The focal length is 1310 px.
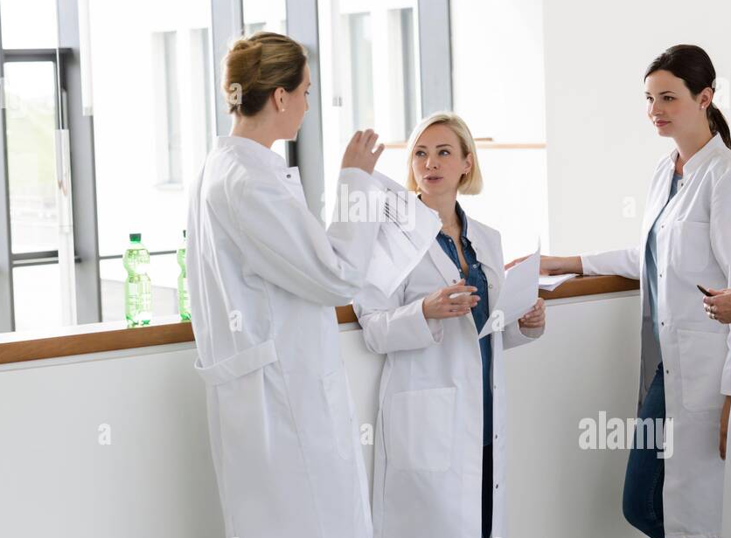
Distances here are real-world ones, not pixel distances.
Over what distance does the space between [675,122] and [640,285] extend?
466 mm

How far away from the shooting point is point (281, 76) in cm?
260

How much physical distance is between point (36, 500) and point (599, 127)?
3765 mm

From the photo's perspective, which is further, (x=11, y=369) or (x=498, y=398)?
(x=498, y=398)

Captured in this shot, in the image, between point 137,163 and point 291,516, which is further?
point 137,163

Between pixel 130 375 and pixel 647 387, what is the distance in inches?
53.5

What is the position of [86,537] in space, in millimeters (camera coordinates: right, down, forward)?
(-562, 541, 2639)

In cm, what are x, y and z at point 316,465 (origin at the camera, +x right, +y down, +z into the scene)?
(-10, 39, 257)

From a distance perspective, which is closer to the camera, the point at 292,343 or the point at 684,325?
the point at 292,343

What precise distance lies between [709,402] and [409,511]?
79 cm

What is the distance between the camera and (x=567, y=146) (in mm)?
5904

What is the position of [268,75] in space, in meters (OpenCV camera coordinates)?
(-0.19, -0.39, 2.59)

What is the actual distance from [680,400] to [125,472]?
1.33 m

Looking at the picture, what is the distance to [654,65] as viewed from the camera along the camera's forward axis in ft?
10.2

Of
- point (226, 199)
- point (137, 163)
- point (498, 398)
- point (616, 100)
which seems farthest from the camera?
point (137, 163)

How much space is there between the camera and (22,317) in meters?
7.89

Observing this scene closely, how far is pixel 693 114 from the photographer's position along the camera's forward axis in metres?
3.09

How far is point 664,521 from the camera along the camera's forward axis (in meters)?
3.20

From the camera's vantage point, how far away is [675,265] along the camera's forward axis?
10.2 feet

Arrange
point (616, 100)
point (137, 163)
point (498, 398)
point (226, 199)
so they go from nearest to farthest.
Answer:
1. point (226, 199)
2. point (498, 398)
3. point (616, 100)
4. point (137, 163)

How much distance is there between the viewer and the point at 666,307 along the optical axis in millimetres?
3135

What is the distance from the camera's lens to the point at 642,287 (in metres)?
3.29

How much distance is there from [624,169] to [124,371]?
11.5ft
